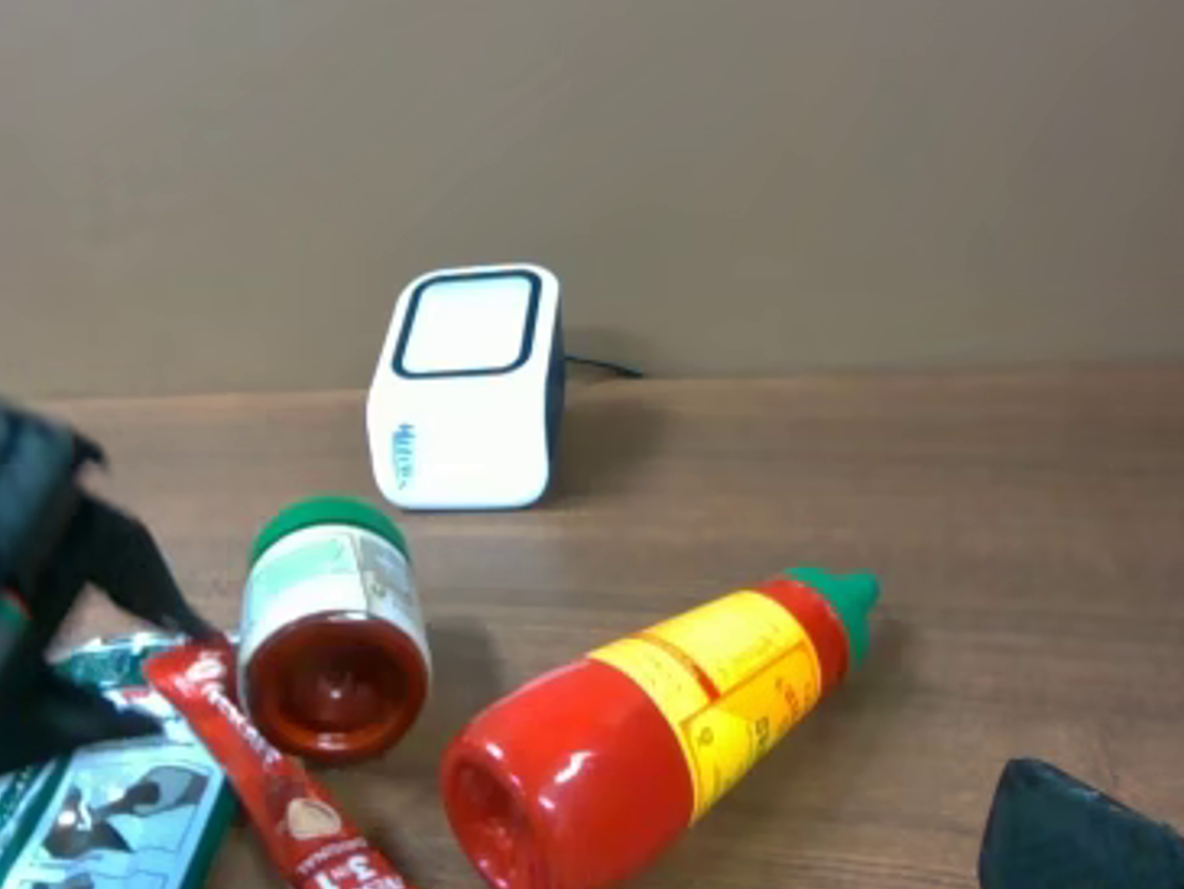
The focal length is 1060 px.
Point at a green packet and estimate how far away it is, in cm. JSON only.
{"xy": [102, 825], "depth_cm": 33.9}
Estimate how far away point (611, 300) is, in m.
0.62
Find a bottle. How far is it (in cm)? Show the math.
Location: (598, 760)
Edges: (616, 644), (724, 790)
Span in the image = √((724 - 616)² + (790 - 644)²) = 182 px
Real span ≈ 5.0 cm
Depth = focal length × real span / span in the image = 1060 × 5.0 / 182 = 29.1 cm
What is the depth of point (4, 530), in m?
0.26
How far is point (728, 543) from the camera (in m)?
0.46
